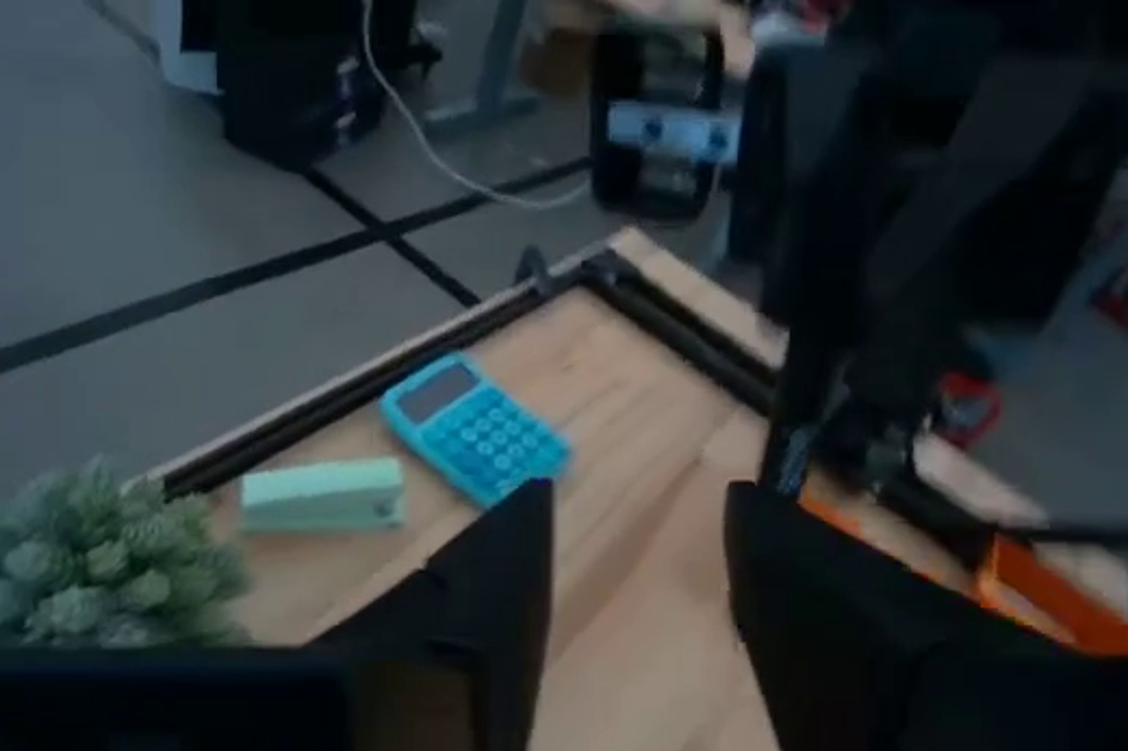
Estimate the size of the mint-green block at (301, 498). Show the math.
Physical size ≈ 11.0 cm
Opposite edges: (242, 503), (402, 491)
Size in the image = √((402 − 242)² + (503 − 491)²) = 160 px
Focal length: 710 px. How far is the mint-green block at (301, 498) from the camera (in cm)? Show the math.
Distance from the camera = focal length × physical size ÷ size in the image = 710 × 11.0 ÷ 160 = 48.8 cm
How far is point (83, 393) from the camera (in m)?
1.521
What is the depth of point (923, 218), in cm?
13.1
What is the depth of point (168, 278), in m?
1.833
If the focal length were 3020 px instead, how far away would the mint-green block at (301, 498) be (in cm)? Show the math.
Distance from the camera = focal length × physical size ÷ size in the image = 3020 × 11.0 ÷ 160 = 207.6 cm
